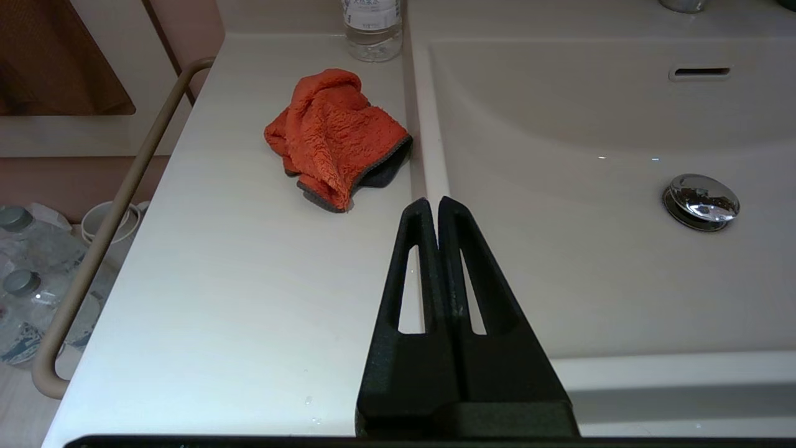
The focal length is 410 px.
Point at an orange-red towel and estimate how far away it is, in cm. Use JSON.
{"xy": [341, 144], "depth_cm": 33.1}
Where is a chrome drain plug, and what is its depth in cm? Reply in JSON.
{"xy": [700, 203], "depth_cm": 41.4}
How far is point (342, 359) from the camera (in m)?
0.258
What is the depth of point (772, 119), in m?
0.451
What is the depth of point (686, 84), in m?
0.431
